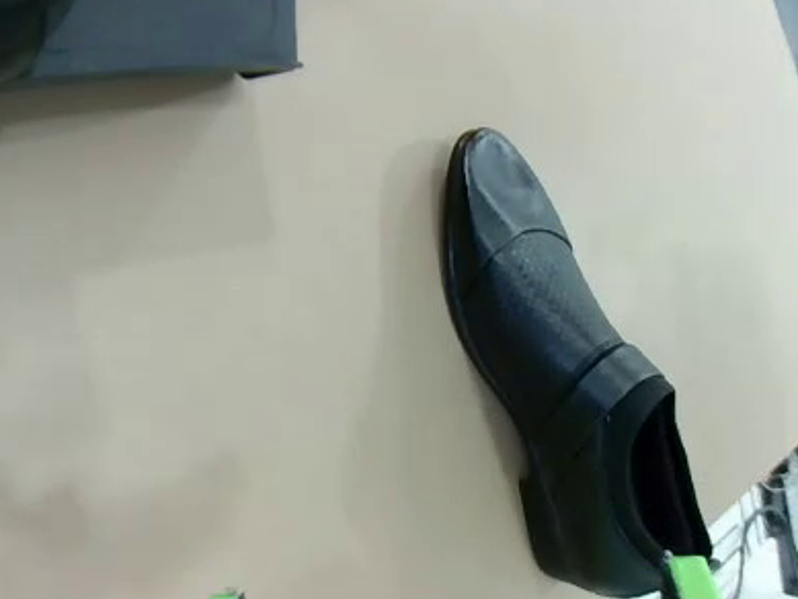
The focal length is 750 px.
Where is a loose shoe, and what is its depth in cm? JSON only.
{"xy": [569, 376], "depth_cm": 37.0}
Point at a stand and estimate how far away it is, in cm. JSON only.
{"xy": [181, 5], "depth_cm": 24.0}
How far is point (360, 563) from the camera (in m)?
0.361
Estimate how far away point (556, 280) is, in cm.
38.6
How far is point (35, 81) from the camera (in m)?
0.213
